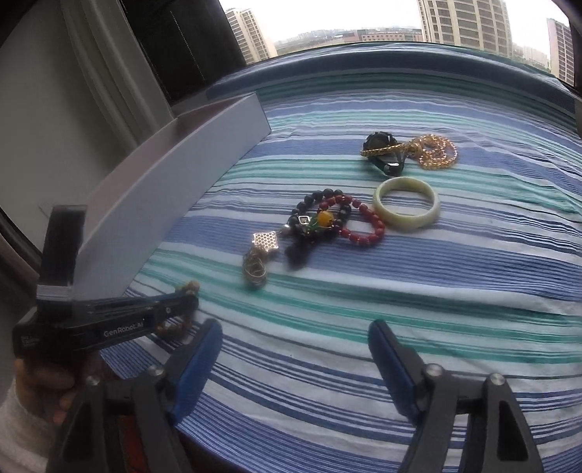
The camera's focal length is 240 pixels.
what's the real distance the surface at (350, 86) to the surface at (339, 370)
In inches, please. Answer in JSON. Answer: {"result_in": 26.4}
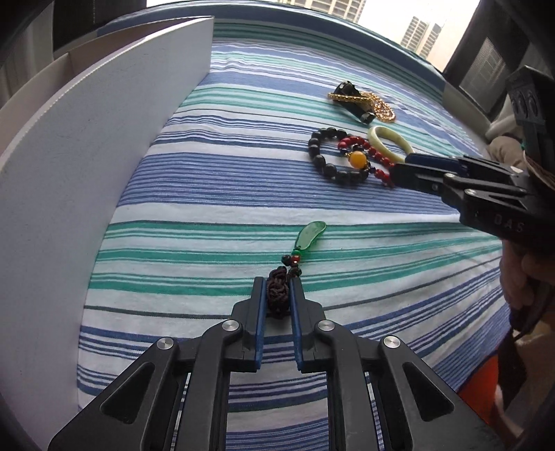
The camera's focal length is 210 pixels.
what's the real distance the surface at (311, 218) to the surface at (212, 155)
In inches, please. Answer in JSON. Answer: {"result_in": 3.9}
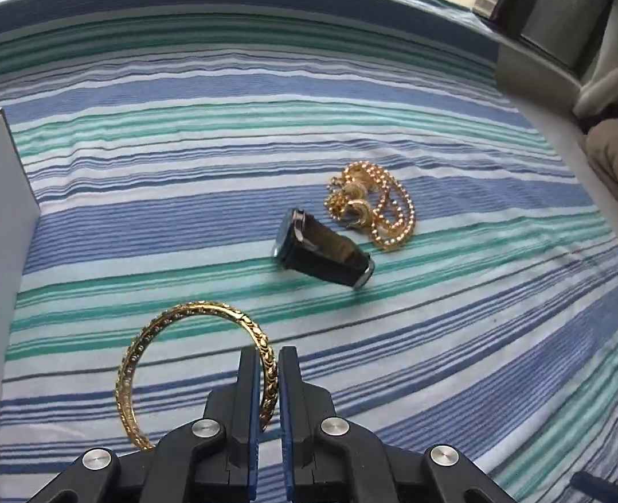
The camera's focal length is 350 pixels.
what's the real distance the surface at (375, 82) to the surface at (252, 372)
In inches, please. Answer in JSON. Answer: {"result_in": 19.6}
